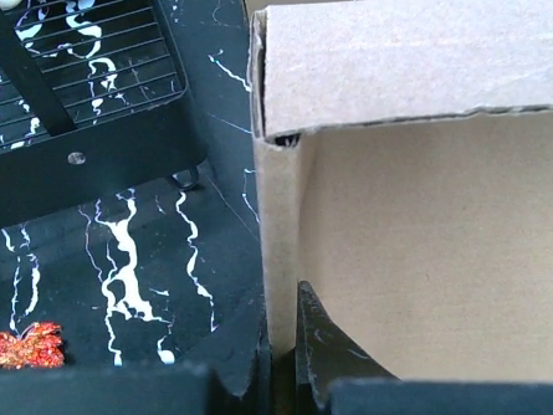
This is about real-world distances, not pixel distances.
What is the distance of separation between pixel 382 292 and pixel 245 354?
0.100 metres

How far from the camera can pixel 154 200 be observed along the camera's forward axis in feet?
0.926

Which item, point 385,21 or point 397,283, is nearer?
point 385,21

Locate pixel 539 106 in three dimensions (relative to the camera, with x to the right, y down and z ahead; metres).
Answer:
(0.040, -0.015, 0.073)

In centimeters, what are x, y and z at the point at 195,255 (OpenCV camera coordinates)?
(-4.4, 2.6, 26.3)

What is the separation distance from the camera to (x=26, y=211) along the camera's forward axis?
24.7cm

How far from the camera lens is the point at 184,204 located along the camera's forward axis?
0.279m

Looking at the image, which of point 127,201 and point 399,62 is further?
point 127,201

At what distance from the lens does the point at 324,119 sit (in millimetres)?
73

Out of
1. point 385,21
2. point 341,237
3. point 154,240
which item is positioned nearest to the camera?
point 385,21

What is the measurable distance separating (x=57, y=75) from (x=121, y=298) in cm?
17.2

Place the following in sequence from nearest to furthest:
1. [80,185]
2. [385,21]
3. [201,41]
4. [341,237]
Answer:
[385,21], [341,237], [80,185], [201,41]

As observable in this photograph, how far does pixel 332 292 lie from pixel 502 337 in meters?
0.070

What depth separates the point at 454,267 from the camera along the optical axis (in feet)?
0.536

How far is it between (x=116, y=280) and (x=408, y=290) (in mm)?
163

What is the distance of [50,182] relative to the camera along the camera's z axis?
0.778 ft

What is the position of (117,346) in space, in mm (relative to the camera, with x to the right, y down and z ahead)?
(-81, 70, 245)

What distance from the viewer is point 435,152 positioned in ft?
0.476

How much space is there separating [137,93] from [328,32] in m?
0.249

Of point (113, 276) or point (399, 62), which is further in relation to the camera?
point (113, 276)

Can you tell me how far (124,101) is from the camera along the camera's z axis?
1.047 ft

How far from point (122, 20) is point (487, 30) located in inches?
12.46

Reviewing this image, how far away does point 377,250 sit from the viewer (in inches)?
6.34
